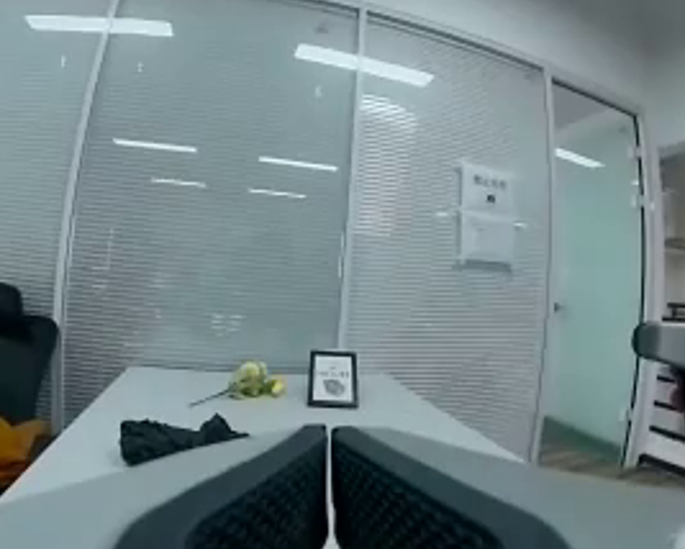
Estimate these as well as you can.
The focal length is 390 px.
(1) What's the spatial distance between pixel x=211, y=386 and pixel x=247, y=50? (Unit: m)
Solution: 1.36 metres
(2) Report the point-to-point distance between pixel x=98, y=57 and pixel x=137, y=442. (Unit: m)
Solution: 1.49 metres
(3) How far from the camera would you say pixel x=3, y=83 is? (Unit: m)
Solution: 1.16 metres
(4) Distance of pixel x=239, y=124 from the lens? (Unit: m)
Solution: 1.46 metres
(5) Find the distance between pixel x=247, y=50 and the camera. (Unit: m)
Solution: 1.46 metres
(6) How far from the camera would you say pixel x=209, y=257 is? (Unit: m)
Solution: 1.44 metres
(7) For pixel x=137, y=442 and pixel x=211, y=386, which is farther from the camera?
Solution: pixel x=211, y=386
